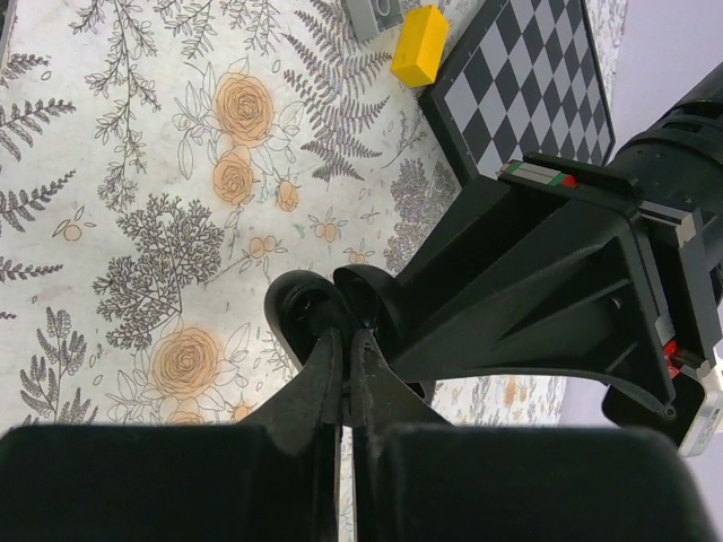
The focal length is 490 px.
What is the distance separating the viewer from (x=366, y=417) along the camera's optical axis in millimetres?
79

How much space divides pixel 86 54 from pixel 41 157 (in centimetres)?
5.1

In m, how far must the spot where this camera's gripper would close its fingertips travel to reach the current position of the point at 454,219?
0.069

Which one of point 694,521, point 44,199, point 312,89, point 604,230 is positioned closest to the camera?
point 694,521

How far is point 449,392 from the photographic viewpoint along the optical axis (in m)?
0.471

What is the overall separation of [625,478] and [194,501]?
2.8cm

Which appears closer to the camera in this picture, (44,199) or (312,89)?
(44,199)

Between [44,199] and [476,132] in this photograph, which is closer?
[44,199]

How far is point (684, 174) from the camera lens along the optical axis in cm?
18.0

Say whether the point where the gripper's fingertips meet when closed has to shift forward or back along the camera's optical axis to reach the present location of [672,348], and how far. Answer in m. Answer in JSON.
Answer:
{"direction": "forward", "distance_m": 0.046}

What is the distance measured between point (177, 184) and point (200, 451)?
244 millimetres

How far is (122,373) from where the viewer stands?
0.241 m

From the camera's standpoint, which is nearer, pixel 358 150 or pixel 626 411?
pixel 626 411

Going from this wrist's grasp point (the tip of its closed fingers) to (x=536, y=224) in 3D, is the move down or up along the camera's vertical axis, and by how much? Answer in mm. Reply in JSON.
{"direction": "up", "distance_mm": 38}

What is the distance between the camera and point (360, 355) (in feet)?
0.378

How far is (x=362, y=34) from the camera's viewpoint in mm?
329

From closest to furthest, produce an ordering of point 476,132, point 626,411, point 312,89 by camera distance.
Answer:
point 626,411 → point 312,89 → point 476,132

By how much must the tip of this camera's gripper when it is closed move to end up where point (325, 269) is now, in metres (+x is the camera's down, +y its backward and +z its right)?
(-0.021, -0.188, -0.020)

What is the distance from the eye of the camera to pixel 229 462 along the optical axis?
0.032 metres

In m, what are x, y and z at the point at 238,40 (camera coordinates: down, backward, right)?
(-0.129, -0.272, -0.069)

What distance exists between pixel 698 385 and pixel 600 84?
0.531 m

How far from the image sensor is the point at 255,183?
289 millimetres

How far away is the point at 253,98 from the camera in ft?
0.928

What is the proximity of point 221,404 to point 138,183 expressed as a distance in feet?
0.440

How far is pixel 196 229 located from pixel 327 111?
123 mm

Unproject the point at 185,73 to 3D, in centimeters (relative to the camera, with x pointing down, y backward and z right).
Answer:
(-10.2, -25.1, -9.1)

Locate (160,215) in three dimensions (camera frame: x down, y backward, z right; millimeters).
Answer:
(-29, -248, -103)
